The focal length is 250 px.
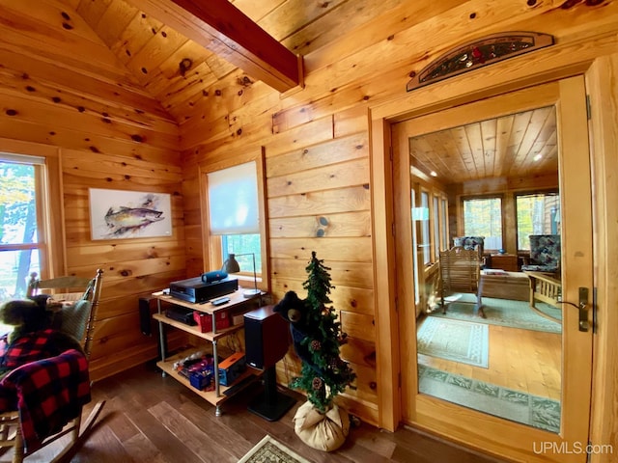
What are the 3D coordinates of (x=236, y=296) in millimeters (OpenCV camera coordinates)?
(-625, 559, 2129)

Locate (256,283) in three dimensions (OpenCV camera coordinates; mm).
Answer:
(-486, 477, 2293)

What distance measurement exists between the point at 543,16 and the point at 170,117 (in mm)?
3265

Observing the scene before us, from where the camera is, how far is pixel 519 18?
1.20m

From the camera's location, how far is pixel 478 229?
5.06ft

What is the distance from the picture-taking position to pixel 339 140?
5.78 feet

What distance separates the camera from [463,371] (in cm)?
158

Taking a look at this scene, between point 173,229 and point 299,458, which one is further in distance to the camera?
point 173,229

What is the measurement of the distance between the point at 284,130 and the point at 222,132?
83cm

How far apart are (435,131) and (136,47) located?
273 centimetres

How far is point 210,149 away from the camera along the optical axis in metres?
2.66

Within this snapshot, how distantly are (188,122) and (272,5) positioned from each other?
1.67m

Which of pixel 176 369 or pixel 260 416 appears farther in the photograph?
pixel 176 369

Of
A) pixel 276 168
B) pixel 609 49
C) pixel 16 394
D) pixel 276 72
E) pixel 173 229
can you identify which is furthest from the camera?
pixel 173 229

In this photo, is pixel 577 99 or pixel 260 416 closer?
pixel 577 99

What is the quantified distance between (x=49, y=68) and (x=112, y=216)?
1.32 m

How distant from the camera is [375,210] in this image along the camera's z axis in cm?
161

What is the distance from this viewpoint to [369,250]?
1652 mm

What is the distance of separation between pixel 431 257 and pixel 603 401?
963 millimetres

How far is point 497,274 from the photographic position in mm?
1527

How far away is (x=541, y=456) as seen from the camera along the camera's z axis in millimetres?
1304

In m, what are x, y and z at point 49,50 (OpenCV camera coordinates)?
(-2.22, -1.55, 2.13)

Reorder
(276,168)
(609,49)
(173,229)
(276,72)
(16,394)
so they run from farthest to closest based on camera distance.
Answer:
1. (173,229)
2. (276,168)
3. (276,72)
4. (16,394)
5. (609,49)
